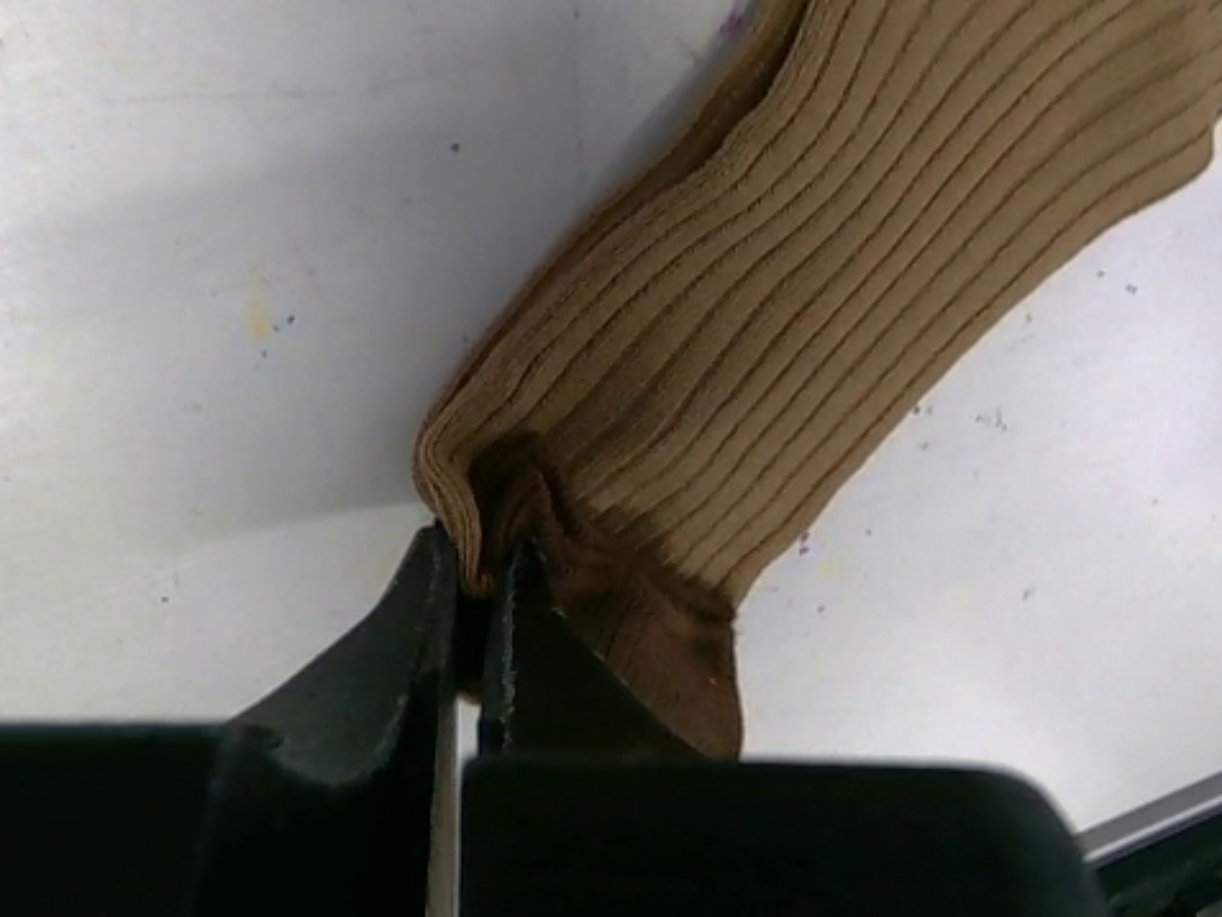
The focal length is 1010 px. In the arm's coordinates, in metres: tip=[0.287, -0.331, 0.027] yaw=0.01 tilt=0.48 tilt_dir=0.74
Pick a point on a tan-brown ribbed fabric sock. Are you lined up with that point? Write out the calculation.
Tan-brown ribbed fabric sock: pixel (1020, 8)
Spot straight below the gripper: (472, 523)
Error right in the picture ~ 0.085 m
Error up in the picture ~ 0.070 m
Picture right, in the arm's axes = (cos(yaw), sin(yaw)) = (cos(0.01), sin(0.01)) = (1.000, 0.010)
Picture up, in the arm's axes = (-sin(yaw), cos(yaw)) = (-0.010, 1.000)
Move = error right * picture right + error up * picture up = 0.085 * (1.000, 0.010) + 0.070 * (-0.010, 1.000) = (0.084, 0.071) m
New position = tip + move = (0.287, -0.331) + (0.084, 0.071) = (0.371, -0.260) m
Length of the move = sqrt(0.084**2 + 0.071**2) = 0.110 m
Lined up (within 0.02 m)? 0.110 >= 0.02, so no
